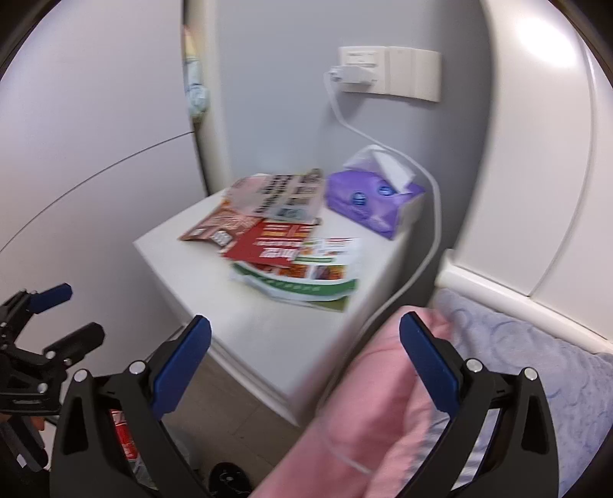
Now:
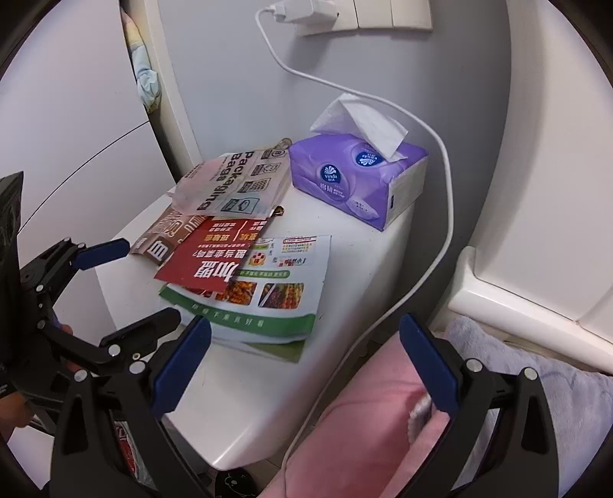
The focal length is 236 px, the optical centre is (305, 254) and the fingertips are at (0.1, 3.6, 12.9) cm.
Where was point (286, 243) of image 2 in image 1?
[328, 241]
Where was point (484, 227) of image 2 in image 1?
[460, 238]
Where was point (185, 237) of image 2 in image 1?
[244, 231]
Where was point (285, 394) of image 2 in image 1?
[336, 333]
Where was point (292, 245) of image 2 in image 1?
[333, 243]
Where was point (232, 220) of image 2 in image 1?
[284, 223]
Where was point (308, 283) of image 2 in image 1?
[349, 265]
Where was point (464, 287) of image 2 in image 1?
[446, 269]
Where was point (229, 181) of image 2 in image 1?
[276, 195]
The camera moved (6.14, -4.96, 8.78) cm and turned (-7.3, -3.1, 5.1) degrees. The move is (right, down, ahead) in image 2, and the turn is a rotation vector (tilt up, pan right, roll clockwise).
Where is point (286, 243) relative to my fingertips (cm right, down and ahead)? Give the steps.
In image 1: (328, 241)
Lens distortion: small
Without the rotation = (328, 241) rotated by (7.3, 3.1, -5.1) degrees = (339, 208)
Disparity in x = 339 - 286 = 53 px
Pixels from centre = 339 - 305 = 34 px
Depth = (focal length * move right - pixels from centre * move ahead) / disparity = (236 * 6.14 - 34 * 8.78) / 53 = (1449.04 - 298.52) / 53 = 1150.52 / 53 = 21.7 cm
Right of the camera = (x - centre x) * depth / focal length = (286 - 305) * 21.7 / 236 = -1.7 cm
Down from the camera = (y - centre y) * depth / focal length = (243 - 254) * 21.7 / 236 = -1.0 cm
Offset = (right, down, depth) - fingertips = (-1.7, -1.0, 21.7) - (0.1, 3.6, 12.9) = (-1.8, -4.6, 8.8) cm
Between the fingers? no
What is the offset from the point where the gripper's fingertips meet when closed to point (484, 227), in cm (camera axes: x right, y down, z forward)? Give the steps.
In image 1: (460, 238)
Lens distortion: too large to triangulate
Estimated depth ≈ 14.7 cm
Right of the camera ≈ 14.1 cm
Down from the camera ≈ -2.1 cm
Offset = (right, down, depth) - fingertips = (14.1, -2.1, 14.7) - (0.1, 3.6, 12.9) = (14.0, -5.7, 1.8) cm
Between the fingers? no
